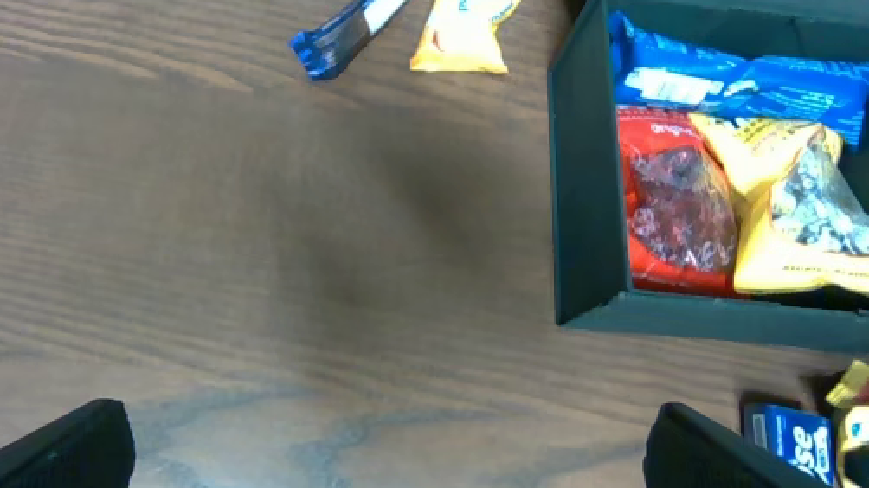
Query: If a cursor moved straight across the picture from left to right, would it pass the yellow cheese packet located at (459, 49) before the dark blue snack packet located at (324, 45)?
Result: no
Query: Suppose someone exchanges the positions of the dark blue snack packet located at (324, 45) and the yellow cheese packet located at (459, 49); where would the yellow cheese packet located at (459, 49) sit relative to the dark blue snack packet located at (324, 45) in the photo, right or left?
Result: left
